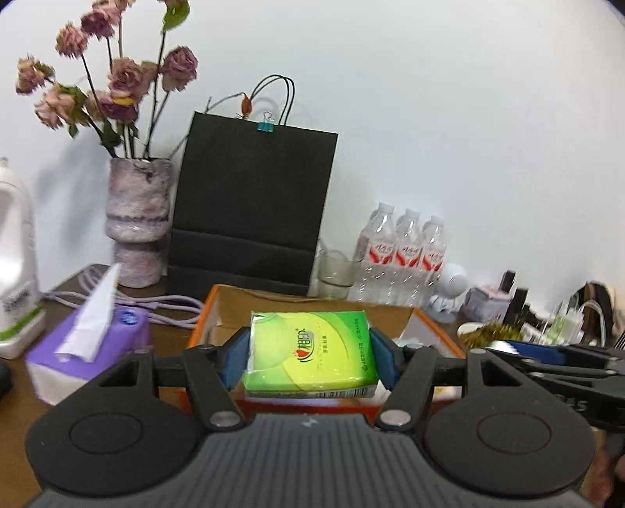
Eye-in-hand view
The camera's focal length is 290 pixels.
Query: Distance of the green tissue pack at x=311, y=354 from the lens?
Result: 13.0 centimeters
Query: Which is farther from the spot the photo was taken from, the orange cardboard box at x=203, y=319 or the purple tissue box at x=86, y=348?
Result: the orange cardboard box
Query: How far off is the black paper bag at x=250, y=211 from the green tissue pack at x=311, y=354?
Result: 37.5 centimeters
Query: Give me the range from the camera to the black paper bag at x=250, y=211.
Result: 46.9 centimeters
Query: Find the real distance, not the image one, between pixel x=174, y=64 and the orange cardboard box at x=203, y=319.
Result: 36.1 centimeters
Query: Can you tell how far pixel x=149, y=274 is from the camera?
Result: 49.4 centimeters
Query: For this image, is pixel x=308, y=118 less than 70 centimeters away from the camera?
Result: yep
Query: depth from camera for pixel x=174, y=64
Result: 31.9 centimeters
